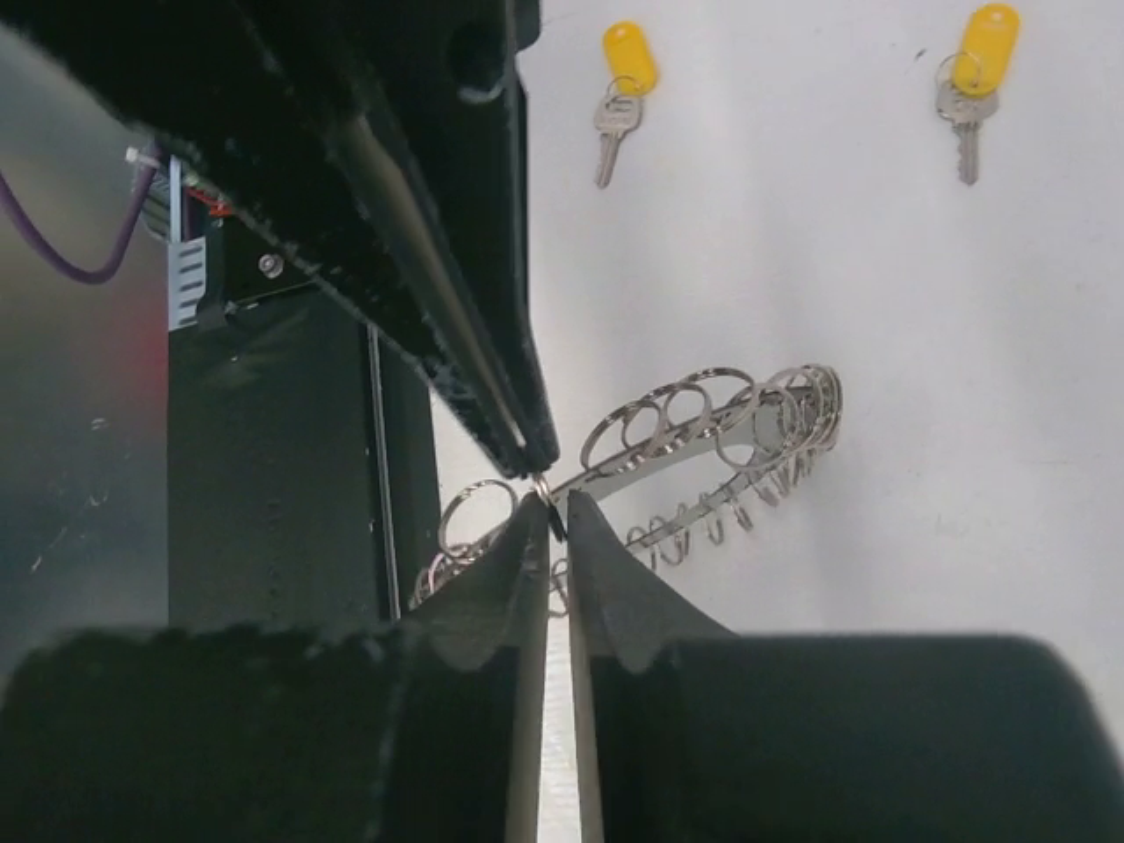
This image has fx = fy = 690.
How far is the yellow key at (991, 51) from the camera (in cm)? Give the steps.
Real size ≈ 2.2 cm
Endpoints: (963, 42), (1010, 57)
Apparent size = √((1010 - 963)² + (57 - 42)²) = 49 px
Distance from the camera = focal length × real size / apparent size = 690 × 2.2 / 49 = 31.0 cm
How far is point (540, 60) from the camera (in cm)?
38.4
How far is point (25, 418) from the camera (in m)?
0.43
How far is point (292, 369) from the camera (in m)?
0.38
